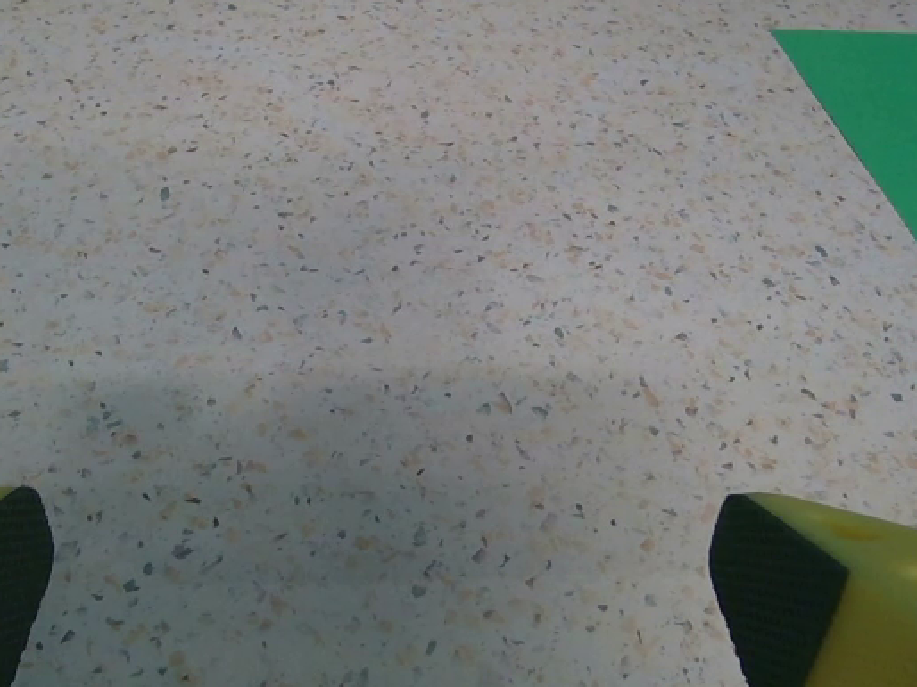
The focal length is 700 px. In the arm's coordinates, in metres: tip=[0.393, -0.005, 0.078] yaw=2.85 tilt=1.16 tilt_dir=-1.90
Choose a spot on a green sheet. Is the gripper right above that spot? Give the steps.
Green sheet: pixel (875, 81)
Where the gripper would land: (350, 638)
Offset right in the picture ≈ 0.209 m
Offset up in the picture ≈ 0.211 m
Picture right, in the arm's axes = (cos(yaw), sin(yaw)) = (cos(2.85), sin(2.85)) = (-0.958, 0.287)
Picture up, in the arm's axes = (-sin(yaw), cos(yaw)) = (-0.287, -0.958)
Move = offset right × picture right + offset up × picture up = 0.209 × (-0.958, 0.287) + 0.211 × (-0.287, -0.958) = (-0.261, -0.142) m
New position = tip + move = (0.393, -0.005) + (-0.261, -0.142) = (0.132, -0.147) m
Length of the move = √((-0.261)² + (-0.142)²) = 0.297 m
Lined up (within 0.02 m)? 0.297 ≥ 0.02, so no
